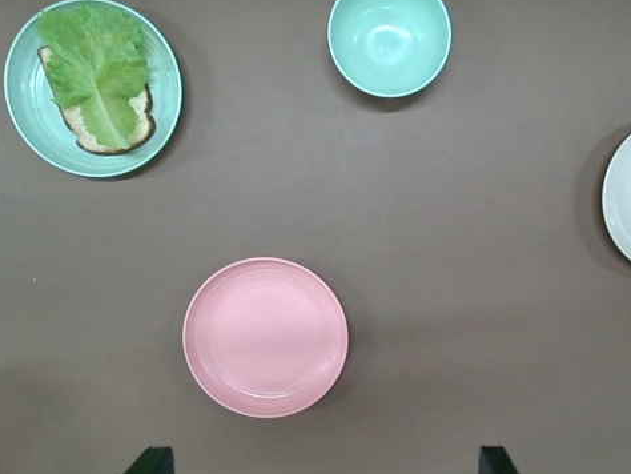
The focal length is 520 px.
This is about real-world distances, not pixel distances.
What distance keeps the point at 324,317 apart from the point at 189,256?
180 mm

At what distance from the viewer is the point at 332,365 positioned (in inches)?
24.52

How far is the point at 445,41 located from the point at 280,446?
528 millimetres

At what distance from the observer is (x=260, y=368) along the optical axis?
25.30 inches

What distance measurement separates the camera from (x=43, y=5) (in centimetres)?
63.7

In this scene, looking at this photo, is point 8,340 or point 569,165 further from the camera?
point 8,340

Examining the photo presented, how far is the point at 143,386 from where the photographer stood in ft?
2.164

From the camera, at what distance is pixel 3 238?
2.158ft

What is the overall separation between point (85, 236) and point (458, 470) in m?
0.553

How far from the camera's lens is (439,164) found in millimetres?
617

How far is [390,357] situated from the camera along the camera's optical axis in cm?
63.7

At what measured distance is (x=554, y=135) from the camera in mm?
606

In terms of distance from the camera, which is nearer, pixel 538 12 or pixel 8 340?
pixel 538 12

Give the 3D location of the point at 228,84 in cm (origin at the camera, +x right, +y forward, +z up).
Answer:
(-10.1, 62.8, 17.9)

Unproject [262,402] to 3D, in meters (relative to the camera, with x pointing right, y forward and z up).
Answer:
(-0.064, 0.636, -0.205)

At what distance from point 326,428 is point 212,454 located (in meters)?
0.151

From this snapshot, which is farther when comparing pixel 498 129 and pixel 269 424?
pixel 269 424

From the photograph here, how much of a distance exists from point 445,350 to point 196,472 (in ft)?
1.167

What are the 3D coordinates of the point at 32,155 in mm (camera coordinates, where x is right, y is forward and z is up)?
(-336, 649, 97)

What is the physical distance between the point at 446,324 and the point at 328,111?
0.297 metres

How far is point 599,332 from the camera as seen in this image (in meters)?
0.617
